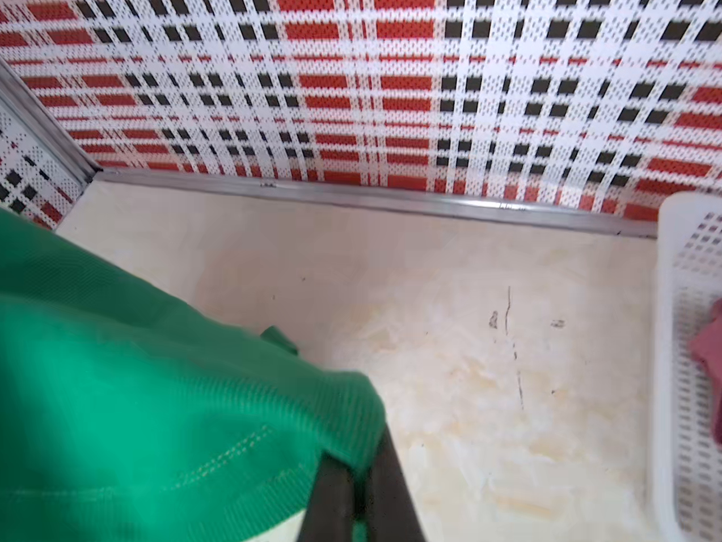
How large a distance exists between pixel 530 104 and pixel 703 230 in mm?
238

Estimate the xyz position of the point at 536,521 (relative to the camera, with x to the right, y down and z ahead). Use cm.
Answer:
(16.9, 22.5, 39.1)

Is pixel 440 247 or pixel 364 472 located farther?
pixel 440 247

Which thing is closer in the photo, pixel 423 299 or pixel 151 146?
pixel 423 299

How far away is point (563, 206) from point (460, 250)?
7.30 inches

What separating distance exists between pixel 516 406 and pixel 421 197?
1.054ft

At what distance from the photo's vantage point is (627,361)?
0.450 m

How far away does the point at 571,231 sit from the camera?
543mm

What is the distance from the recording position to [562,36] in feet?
1.305

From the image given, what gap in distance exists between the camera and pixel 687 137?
0.462 m

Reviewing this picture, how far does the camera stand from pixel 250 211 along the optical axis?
2.055 feet

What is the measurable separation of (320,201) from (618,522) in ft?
1.689

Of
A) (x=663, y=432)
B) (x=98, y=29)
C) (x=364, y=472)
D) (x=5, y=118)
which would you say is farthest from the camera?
(x=5, y=118)

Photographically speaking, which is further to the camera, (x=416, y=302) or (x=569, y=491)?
(x=416, y=302)

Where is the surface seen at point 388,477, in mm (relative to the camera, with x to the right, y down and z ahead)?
(5, 37, 78)

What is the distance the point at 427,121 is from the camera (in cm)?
53.4

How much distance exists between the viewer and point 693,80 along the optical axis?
1.332ft

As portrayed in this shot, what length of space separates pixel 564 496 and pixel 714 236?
12.67 inches

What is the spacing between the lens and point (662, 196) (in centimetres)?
53.5

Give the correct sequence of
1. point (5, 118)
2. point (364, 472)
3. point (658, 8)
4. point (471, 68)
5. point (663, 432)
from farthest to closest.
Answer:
point (5, 118)
point (471, 68)
point (658, 8)
point (663, 432)
point (364, 472)

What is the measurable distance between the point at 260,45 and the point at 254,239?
0.261 m

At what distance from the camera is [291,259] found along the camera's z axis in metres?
0.572

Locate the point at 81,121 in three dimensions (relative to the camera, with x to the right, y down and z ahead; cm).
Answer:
(-49.7, -24.9, 65.3)
